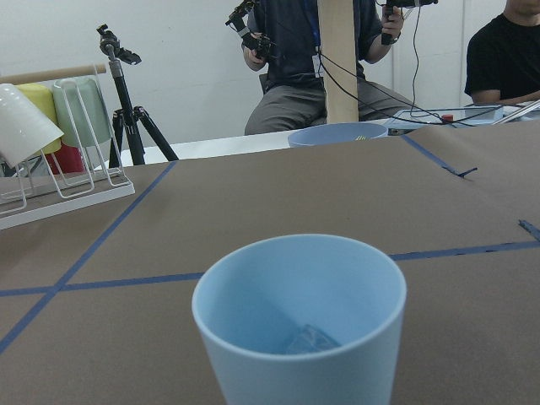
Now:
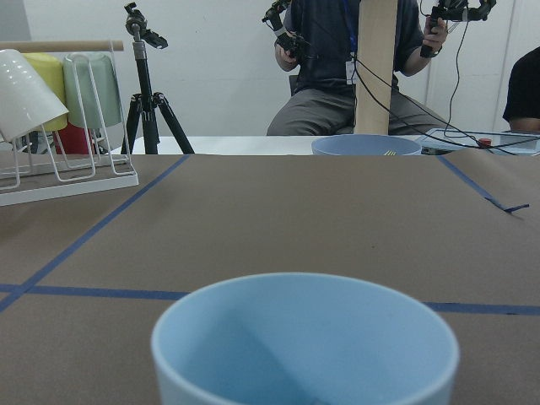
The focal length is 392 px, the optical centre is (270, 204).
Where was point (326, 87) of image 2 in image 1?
[296, 82]
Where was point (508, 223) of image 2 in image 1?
[460, 185]
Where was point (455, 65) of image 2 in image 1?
[413, 48]
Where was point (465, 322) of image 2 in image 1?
[423, 265]
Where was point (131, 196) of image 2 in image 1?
[130, 203]
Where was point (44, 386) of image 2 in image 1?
[96, 353]
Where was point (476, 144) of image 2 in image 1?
[440, 121]
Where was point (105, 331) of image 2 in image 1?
[135, 309]
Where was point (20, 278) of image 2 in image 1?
[51, 281]
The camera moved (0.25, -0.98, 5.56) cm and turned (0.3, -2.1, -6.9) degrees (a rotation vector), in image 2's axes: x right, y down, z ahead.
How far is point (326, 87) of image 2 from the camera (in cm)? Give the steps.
Same point in image 1: (296, 82)
Lens distortion: small
With the camera's turn undone = (296, 82) rotated by (-0.3, 2.1, 6.9) degrees = (325, 89)
Disparity in y = 89 - 87 = 2 px, too small to triangulate
Depth ~ 148.8 cm
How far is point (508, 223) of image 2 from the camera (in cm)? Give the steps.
Same point in image 1: (460, 185)
Lens distortion: small
With the camera's turn undone = (460, 185) rotated by (-0.3, 2.1, 6.9) degrees = (479, 211)
Disparity in x = 479 - 508 = -29 px
Pixels from centre = 479 - 270 = 209 px
Depth = (focal length * move right - pixels from centre * move ahead) / disparity = (392 * 0.25 - 209 * 5.56) / (-29) = (98 - 1162.04) / (-29) = -1064.04 / (-29) = 36.7 cm
